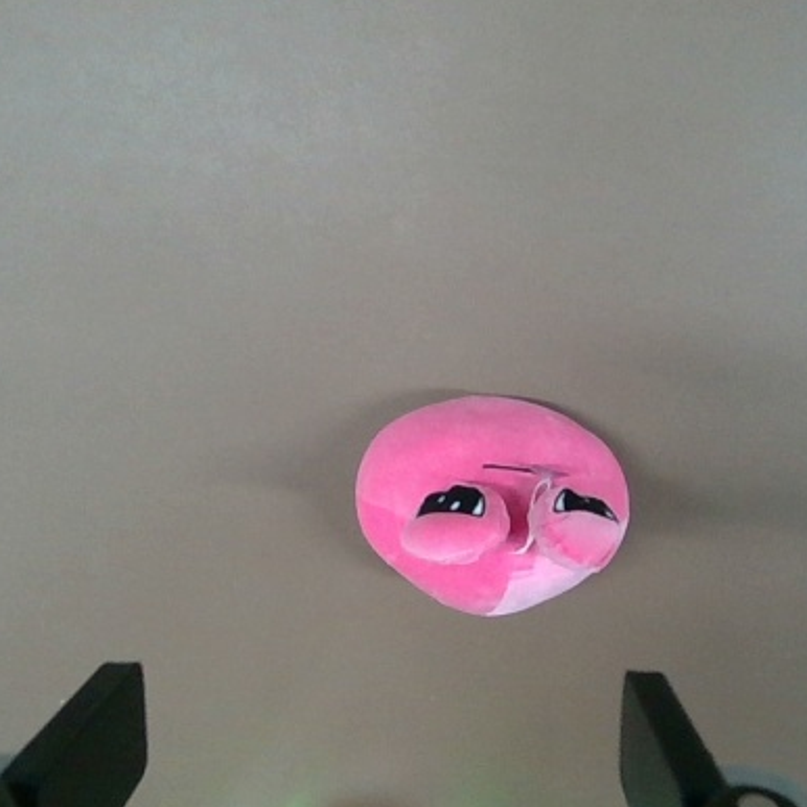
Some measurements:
**how far r the fingers from the pink toy @ (492, 500)**
about 30.3 cm

